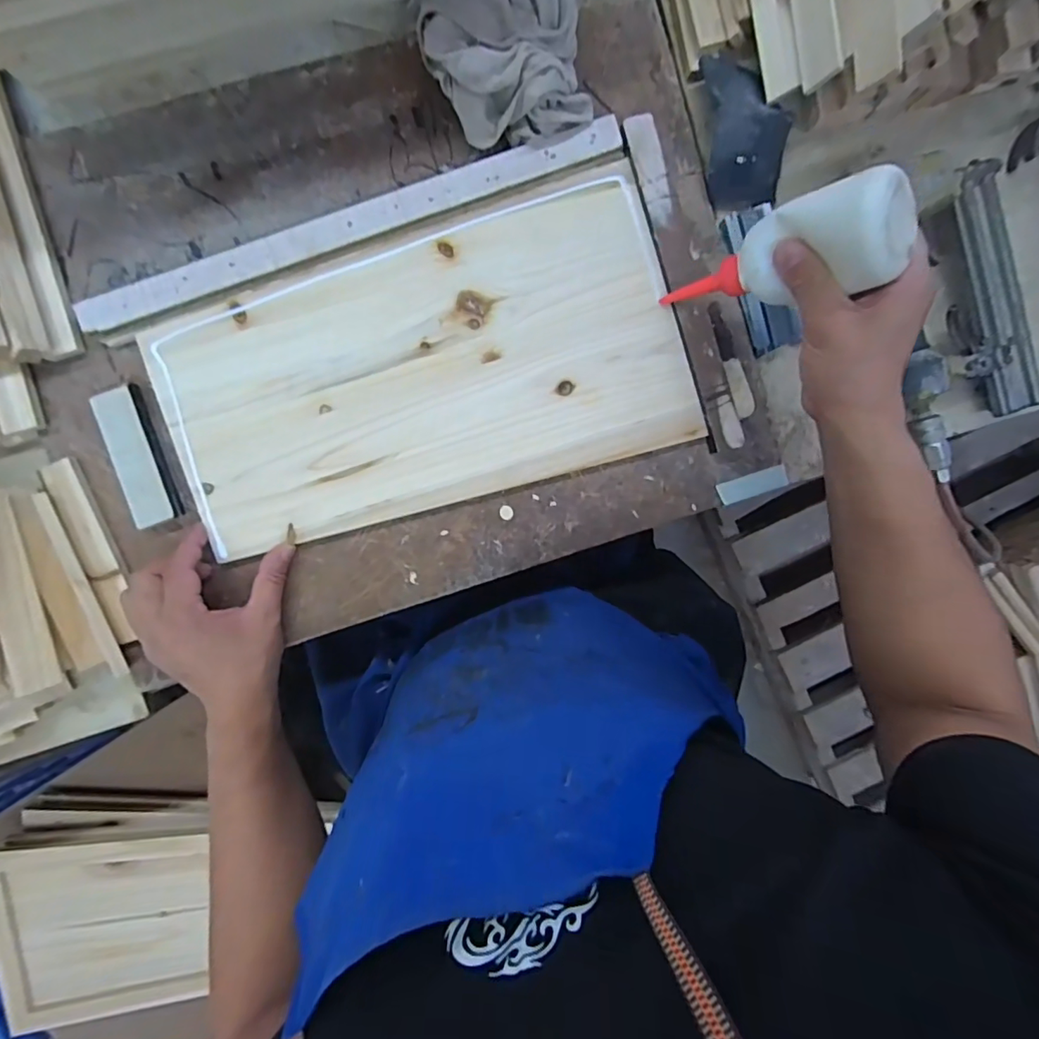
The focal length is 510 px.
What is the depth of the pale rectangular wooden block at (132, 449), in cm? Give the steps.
Edge pixels: (108, 390), (159, 524)
True span ≈ 11.7 cm
Span in the image = √((159 - 108)² + (524 - 390)²) = 143 px
Distance from the camera = focal length × true span / span in the image = 510 × 11.7 / 143 = 41.7 cm
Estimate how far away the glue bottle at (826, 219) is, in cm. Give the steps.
Edge pixels: (658, 303), (915, 197)
True span ≈ 19.6 cm
Span in the image = √((915 - 658)² + (303 - 197)²) = 278 px
Distance from the camera = focal length × true span / span in the image = 510 × 19.6 / 278 = 36.0 cm
